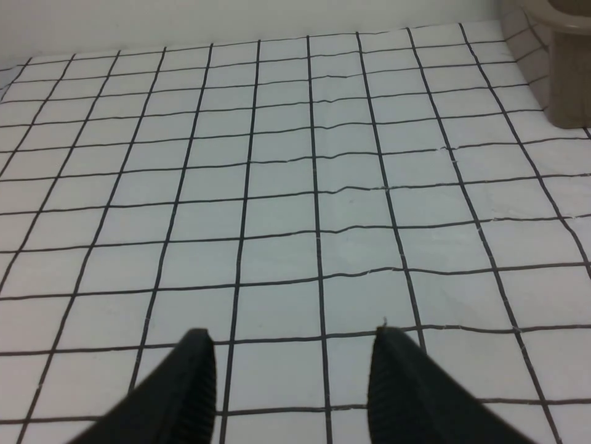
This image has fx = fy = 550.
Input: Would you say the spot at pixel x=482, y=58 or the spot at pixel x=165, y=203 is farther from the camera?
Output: the spot at pixel x=482, y=58
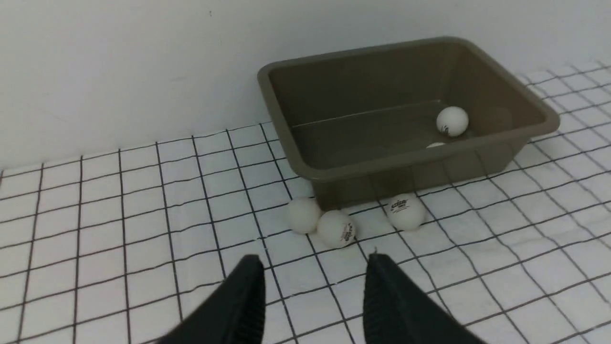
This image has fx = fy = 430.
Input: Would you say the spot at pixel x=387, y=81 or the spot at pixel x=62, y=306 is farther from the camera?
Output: the spot at pixel x=387, y=81
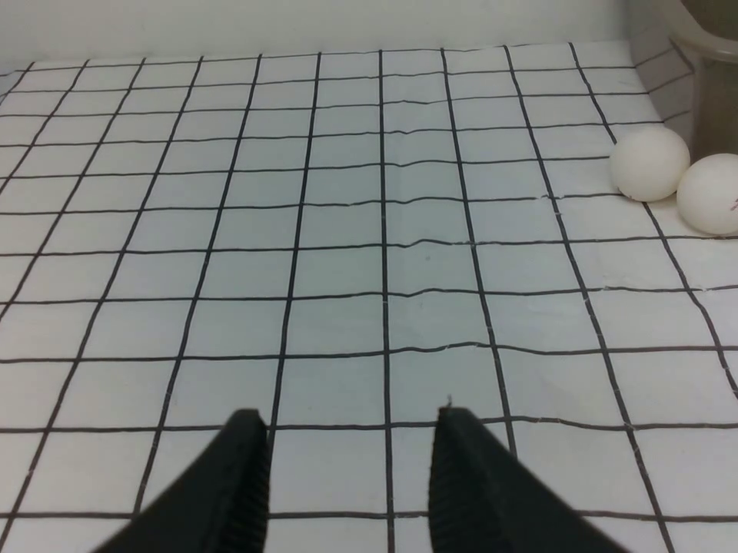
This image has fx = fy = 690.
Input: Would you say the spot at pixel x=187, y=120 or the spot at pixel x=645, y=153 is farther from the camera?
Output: the spot at pixel x=187, y=120
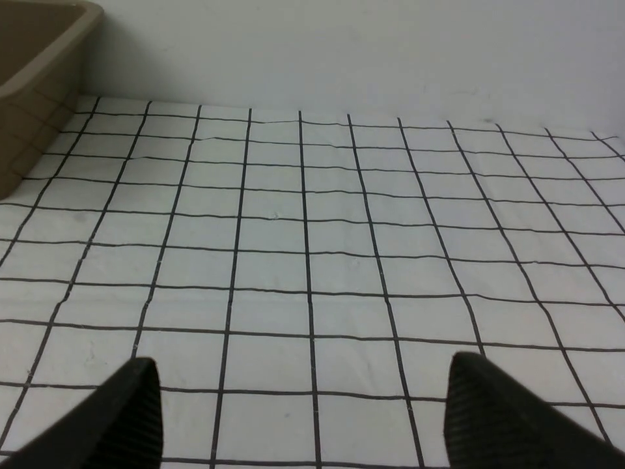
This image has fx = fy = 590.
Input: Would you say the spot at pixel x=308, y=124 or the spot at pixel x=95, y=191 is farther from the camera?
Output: the spot at pixel x=308, y=124
